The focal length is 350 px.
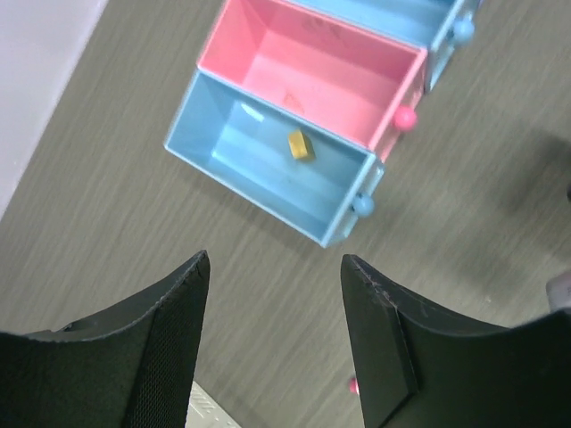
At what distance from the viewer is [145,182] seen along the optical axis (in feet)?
1.313

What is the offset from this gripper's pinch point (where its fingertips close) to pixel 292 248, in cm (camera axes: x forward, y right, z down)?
(19.0, 0.9, 1.3)

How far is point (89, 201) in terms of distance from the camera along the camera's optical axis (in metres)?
0.428

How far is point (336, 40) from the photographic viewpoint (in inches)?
11.14

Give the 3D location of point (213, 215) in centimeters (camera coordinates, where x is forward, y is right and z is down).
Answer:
(36.9, -7.6, -0.1)

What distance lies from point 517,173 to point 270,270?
0.228 metres

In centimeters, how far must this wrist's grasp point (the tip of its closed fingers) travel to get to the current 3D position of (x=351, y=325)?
4.0

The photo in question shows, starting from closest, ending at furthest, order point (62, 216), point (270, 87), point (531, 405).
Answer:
point (531, 405) < point (270, 87) < point (62, 216)

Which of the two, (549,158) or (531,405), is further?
(549,158)

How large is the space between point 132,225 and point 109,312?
34.7 centimetres

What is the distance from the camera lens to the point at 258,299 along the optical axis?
0.349 metres

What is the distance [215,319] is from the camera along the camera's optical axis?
36.4 cm

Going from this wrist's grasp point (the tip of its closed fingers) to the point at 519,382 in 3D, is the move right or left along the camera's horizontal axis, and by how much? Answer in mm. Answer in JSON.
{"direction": "right", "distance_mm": 34}

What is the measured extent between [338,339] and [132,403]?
27.3 cm

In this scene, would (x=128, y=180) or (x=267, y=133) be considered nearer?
(x=267, y=133)

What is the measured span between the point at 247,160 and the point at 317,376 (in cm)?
21.8

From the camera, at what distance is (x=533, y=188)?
27.3 cm

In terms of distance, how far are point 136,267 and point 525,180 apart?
0.393m

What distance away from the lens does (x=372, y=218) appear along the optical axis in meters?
0.314

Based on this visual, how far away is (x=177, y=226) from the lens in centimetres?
38.4

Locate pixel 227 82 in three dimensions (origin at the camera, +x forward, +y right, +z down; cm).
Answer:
(28.4, -4.8, -10.9)

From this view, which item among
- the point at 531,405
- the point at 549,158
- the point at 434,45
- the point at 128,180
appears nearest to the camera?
the point at 531,405

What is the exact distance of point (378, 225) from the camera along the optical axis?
1.024ft

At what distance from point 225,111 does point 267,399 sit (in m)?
0.287

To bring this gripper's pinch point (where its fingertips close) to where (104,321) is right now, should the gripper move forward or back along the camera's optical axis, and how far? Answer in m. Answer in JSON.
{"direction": "back", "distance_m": 0.072}

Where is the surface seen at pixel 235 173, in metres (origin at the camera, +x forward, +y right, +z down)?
(0.350, -0.051, -0.042)

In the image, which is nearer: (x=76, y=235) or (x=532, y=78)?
(x=532, y=78)
